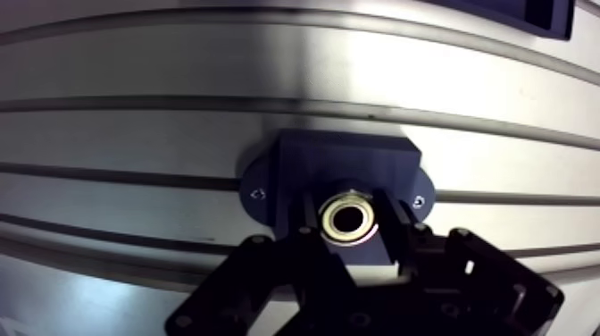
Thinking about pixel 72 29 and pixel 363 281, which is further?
pixel 363 281

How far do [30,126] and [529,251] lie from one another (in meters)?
0.396

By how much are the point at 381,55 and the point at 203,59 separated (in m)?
0.097

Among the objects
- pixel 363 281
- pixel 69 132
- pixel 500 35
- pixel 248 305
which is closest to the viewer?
pixel 248 305

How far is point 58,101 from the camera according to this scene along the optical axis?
0.618 ft

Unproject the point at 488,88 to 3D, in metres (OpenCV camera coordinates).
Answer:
(0.122, -0.050, 0.177)

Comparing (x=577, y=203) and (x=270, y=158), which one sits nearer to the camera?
(x=270, y=158)

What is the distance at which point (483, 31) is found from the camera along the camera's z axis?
0.540 ft

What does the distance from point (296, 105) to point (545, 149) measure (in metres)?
0.179

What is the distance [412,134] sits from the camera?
19.1cm

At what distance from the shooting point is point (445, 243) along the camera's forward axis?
12.8 centimetres

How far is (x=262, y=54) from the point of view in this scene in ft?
0.574

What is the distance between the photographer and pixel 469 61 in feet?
0.562

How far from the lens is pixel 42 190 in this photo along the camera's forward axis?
0.696 feet

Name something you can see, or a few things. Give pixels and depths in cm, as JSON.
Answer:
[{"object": "bearing", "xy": [348, 219], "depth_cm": 17.8}, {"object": "housing", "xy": [344, 165], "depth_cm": 17.4}, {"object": "desk", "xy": [179, 125], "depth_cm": 19.2}]

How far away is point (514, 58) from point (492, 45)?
19 millimetres

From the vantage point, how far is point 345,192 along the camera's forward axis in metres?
0.172

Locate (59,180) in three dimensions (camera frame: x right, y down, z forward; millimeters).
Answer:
(-165, 7, 208)
